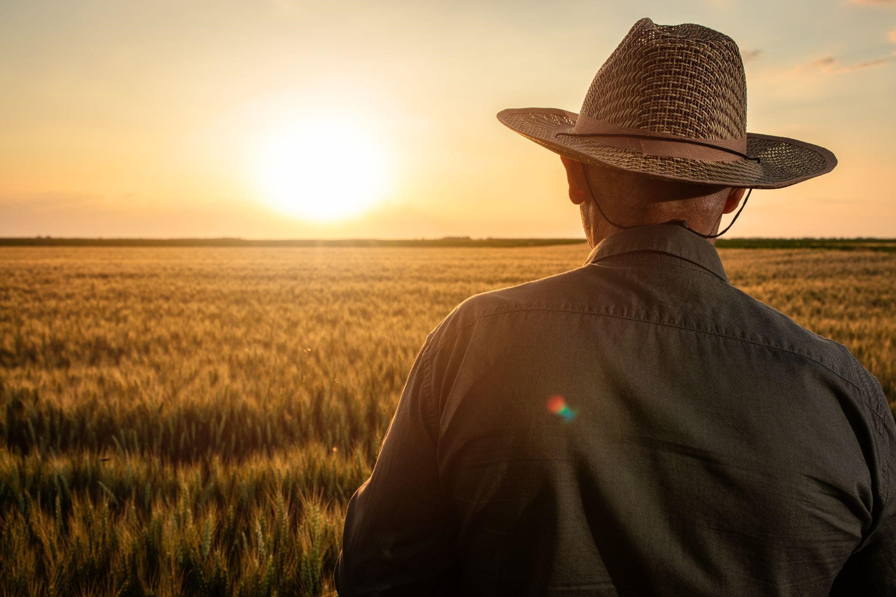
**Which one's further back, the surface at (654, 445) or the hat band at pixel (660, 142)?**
The hat band at pixel (660, 142).

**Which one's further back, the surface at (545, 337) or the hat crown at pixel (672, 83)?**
The hat crown at pixel (672, 83).

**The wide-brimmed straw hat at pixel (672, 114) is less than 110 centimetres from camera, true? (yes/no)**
yes

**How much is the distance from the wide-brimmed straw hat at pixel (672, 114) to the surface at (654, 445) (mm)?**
roughly 349 millimetres

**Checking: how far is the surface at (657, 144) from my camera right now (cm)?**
That's 64.1 centimetres.

